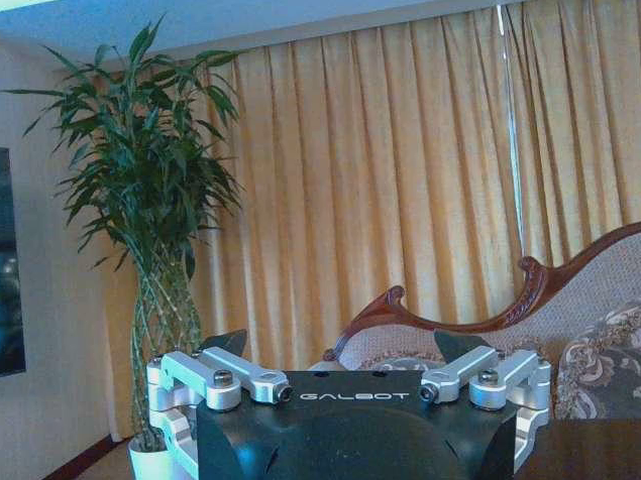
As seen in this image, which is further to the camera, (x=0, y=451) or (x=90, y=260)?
(x=90, y=260)

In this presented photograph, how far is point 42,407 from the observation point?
6.482ft

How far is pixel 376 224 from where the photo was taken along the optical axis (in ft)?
7.396

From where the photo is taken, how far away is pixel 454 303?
2202mm

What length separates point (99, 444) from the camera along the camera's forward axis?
229.1cm

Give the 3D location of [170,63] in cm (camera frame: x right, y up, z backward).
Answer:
(-67.3, 79.3, -177.4)

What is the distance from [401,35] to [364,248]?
124.1 centimetres

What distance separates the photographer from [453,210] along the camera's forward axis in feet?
7.199

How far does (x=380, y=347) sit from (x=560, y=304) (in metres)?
0.752

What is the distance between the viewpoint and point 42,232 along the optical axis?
208.7 cm

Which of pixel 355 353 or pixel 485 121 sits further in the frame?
pixel 485 121

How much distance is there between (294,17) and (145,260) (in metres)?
1.438

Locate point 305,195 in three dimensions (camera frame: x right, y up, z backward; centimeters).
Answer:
(-8.8, 26.2, -232.5)

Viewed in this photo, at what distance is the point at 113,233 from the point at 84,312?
0.815m

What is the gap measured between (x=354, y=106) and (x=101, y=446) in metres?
2.485

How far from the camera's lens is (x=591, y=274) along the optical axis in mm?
1585

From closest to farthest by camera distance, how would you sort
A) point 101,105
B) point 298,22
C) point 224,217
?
point 101,105 < point 298,22 < point 224,217

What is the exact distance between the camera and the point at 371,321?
1.716 m

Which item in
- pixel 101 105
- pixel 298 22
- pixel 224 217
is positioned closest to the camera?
pixel 101 105

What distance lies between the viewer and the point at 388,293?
5.657 ft

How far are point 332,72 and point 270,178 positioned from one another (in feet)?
2.378

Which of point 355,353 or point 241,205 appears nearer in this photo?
point 355,353

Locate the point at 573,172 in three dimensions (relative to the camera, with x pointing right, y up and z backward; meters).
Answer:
(1.372, 0.364, -2.130)
